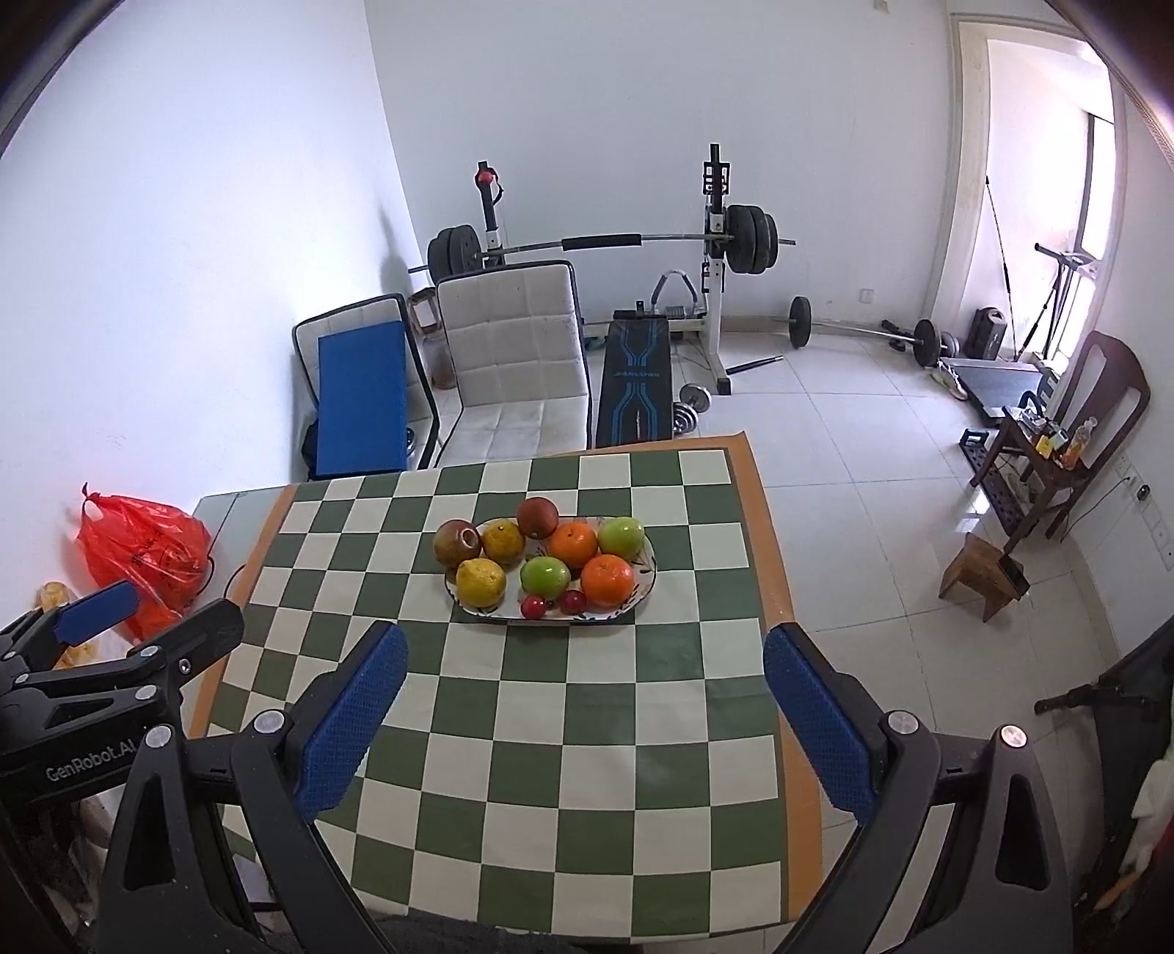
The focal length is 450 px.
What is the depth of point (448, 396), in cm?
217.1
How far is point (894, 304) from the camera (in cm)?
208.9
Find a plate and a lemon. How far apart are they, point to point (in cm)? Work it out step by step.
Plate: at (507, 610), depth ≈ 54.7 cm
Lemon: at (478, 577), depth ≈ 52.3 cm
Offset in the image plane ≈ 5.4 cm
Depth offset = 54.7 - 52.3 = 2.4 cm
Total distance = sqrt(offset in the image plane^2 + depth offset^2) = sqrt(5.4^2 + 2.4^2) = 5.9 cm
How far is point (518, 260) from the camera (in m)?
1.95
